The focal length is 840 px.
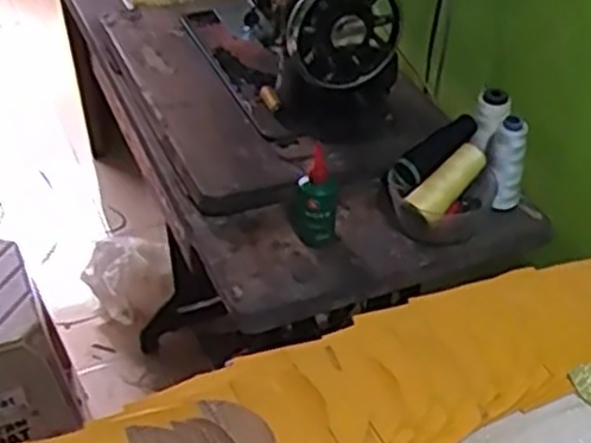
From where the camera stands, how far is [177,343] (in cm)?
180.9

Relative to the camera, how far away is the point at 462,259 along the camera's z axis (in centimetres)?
94.2

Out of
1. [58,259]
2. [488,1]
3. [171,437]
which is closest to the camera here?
[171,437]

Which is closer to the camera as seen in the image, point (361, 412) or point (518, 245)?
point (361, 412)

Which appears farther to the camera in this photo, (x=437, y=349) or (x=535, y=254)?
(x=535, y=254)

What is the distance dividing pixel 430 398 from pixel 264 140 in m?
0.458

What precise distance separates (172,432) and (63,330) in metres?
1.310

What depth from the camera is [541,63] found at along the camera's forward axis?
39.73 inches

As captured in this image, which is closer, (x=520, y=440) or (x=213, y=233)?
(x=520, y=440)

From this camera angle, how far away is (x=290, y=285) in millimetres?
870

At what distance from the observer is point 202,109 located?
1114mm

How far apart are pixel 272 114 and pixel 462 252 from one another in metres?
0.341

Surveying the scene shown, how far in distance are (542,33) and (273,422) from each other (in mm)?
578

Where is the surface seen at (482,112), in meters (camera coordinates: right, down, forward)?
(0.223, -0.131, 0.984)

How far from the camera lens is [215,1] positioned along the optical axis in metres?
1.427

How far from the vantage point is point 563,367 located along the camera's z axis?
30.57 inches

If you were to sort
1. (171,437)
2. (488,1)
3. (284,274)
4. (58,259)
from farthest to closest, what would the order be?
(58,259) → (488,1) → (284,274) → (171,437)

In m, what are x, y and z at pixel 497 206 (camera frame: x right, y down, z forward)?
(0.236, -0.018, 0.959)

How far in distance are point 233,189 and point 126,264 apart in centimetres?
90.9

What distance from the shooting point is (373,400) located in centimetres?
73.8

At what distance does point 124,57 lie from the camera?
4.071 feet

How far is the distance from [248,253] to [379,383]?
0.806ft

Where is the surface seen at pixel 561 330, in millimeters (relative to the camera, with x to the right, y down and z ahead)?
(265, 109, 805)
